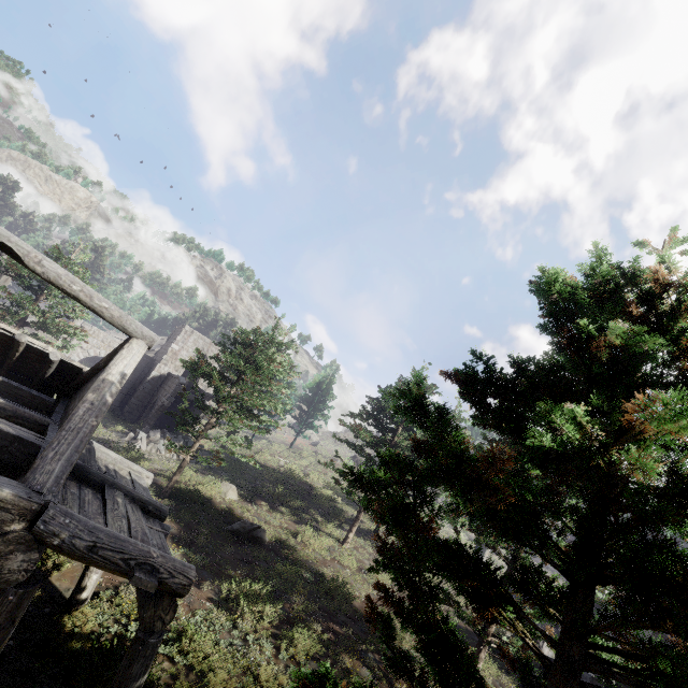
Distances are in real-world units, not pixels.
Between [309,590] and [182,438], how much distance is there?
15.5m

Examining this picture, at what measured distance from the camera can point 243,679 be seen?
829 cm

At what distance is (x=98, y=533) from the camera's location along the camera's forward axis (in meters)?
4.68

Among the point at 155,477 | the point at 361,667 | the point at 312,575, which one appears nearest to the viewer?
the point at 361,667

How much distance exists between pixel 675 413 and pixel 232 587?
13334mm

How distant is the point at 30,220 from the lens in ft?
233

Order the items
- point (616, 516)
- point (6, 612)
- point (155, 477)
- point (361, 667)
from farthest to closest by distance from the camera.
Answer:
point (155, 477), point (361, 667), point (6, 612), point (616, 516)

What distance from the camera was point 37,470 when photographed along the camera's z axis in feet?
15.6

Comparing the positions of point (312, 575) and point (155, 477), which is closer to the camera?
point (312, 575)

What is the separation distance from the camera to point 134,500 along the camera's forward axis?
22.4ft

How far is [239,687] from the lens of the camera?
8.03 m

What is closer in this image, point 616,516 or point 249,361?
point 616,516

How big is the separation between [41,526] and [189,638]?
22.0 ft

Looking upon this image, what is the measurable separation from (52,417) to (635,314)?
11.6m

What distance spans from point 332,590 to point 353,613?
1.11m

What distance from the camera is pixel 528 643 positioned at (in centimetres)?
409

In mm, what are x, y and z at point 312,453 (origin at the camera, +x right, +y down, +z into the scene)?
(-4362, 15007, 47312)

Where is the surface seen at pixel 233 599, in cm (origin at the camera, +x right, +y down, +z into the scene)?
(-362, 838, 1130)

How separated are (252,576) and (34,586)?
10415 millimetres

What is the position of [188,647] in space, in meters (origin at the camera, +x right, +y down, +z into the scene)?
(-3.75, 7.32, 8.30)

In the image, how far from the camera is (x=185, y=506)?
1527cm

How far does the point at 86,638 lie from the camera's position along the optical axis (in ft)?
24.1

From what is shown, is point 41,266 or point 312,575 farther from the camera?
point 312,575
